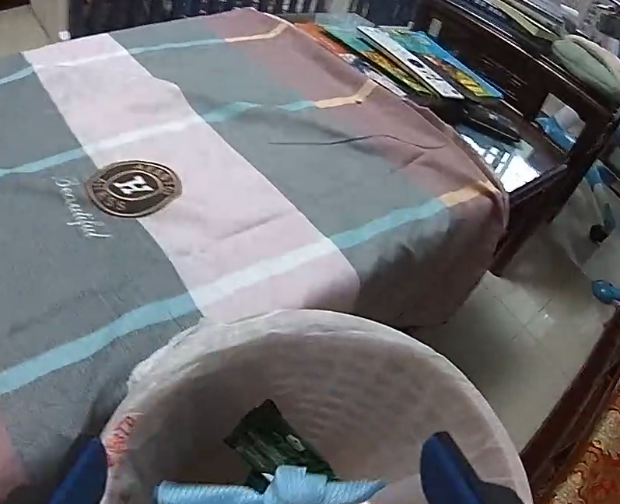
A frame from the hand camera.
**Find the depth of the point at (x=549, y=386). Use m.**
0.996 meters.

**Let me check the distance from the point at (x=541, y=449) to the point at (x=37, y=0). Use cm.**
232.8 centimeters.

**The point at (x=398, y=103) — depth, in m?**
0.599 meters.

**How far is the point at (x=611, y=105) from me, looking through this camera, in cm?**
83.9 centimeters.

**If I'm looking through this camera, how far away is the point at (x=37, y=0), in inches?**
64.1 inches.

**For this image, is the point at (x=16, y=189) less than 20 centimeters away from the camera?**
No.

